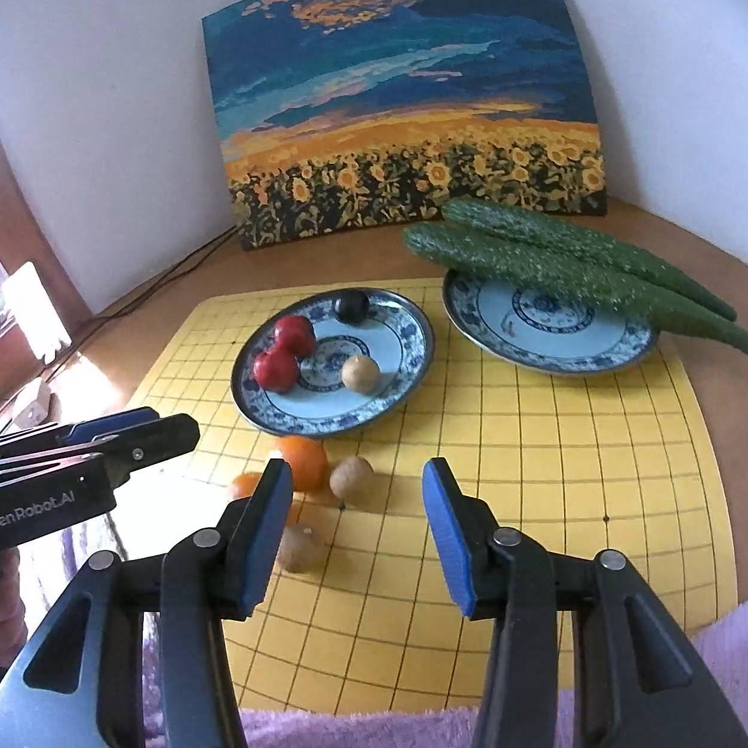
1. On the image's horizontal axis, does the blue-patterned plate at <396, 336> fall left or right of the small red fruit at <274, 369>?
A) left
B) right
B
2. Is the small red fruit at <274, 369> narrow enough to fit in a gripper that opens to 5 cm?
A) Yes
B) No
A
